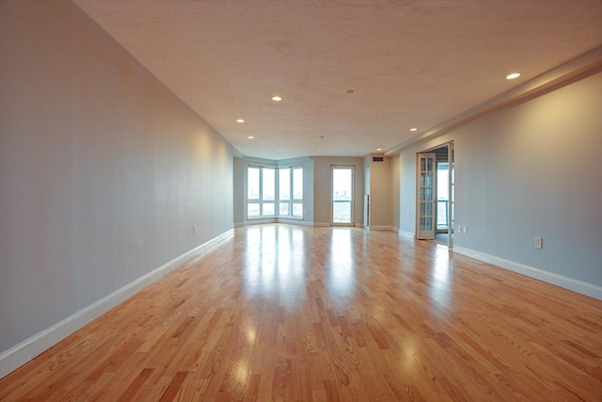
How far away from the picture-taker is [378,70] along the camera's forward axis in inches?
128

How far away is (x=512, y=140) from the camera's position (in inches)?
162

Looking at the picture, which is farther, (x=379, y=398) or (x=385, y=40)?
(x=385, y=40)

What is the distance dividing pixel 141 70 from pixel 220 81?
2.80 ft

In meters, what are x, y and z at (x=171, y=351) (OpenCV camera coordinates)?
(-0.84, 0.98, 1.87)

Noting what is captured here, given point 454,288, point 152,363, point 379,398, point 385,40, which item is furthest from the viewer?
point 454,288

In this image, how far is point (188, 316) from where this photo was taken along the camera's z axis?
2441 mm

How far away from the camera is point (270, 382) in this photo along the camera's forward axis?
5.13 ft

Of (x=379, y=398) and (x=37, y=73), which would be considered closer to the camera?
(x=379, y=398)

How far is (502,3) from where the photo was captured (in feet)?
7.04

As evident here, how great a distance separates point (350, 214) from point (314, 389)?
9017mm

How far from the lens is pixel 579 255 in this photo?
10.4ft

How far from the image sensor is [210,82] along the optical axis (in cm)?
359

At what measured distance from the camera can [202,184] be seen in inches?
213

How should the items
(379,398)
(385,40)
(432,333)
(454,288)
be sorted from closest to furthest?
(379,398) → (432,333) → (385,40) → (454,288)

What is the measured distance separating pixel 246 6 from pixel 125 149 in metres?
1.75

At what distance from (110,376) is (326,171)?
356 inches

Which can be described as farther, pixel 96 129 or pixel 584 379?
pixel 96 129

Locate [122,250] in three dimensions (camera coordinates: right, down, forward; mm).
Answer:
(-1719, 481, 2787)

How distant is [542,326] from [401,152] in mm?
6452

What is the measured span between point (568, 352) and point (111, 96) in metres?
4.02

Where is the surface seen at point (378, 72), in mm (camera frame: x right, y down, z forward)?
(887, -1473, 3303)

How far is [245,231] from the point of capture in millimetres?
8906
